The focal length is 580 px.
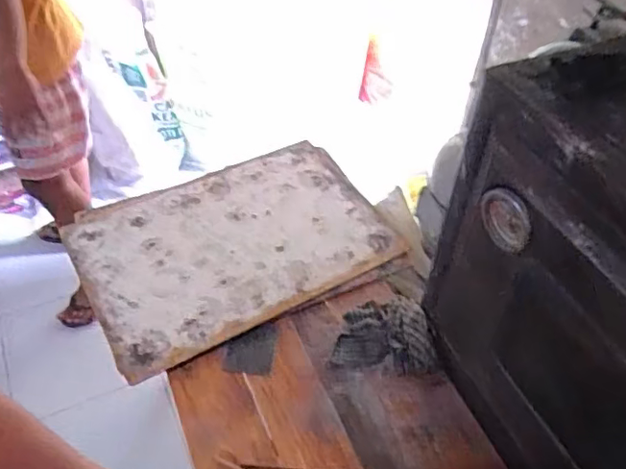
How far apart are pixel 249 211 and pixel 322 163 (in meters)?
0.222

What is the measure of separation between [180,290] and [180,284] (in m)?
0.015

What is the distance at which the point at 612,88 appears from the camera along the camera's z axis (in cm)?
66.9

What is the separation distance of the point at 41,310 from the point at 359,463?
4.214 ft

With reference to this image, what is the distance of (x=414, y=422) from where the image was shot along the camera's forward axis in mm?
933

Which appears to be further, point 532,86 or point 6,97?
point 6,97

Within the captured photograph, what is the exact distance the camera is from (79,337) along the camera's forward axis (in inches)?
69.17

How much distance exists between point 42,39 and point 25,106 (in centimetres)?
18.6

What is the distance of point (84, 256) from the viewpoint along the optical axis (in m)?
1.122

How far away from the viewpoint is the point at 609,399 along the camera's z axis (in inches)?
26.57

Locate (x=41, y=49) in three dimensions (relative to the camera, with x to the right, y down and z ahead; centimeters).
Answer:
(-60.8, -41.4, 129.6)

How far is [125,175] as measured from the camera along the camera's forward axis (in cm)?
201.8

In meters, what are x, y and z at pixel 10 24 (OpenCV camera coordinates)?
(-0.588, -0.407, 1.122)

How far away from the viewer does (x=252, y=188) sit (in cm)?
124.5

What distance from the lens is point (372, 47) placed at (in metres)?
2.203

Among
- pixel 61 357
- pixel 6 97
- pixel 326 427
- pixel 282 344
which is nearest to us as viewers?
pixel 326 427

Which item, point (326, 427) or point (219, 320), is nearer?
point (326, 427)

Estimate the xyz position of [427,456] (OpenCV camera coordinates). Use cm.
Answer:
(17.8, 34.2, 89.5)

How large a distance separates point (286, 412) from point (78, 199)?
0.876 metres

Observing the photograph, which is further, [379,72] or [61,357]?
[379,72]

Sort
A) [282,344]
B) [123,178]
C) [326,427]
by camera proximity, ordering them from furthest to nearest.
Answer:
[123,178]
[282,344]
[326,427]

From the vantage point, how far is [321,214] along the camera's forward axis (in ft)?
3.994

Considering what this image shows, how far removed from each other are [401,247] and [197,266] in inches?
16.19
